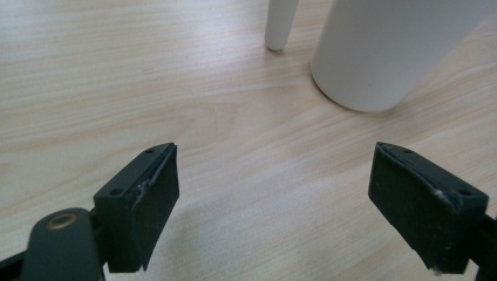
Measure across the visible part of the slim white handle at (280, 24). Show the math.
Real span ≈ 1.7 cm
Opposite edges: (267, 22), (291, 26)
Span in the image = √((291 - 267)² + (26 - 22)²) = 24 px
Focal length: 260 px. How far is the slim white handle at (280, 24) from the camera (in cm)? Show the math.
Distance from the camera = focal length × real span / span in the image = 260 × 1.7 / 24 = 18.4 cm
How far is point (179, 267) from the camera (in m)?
0.11
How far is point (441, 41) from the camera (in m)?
0.12
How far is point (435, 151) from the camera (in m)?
0.17
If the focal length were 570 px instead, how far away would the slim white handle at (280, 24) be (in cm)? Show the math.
Distance from the camera = focal length × real span / span in the image = 570 × 1.7 / 24 = 40.4 cm
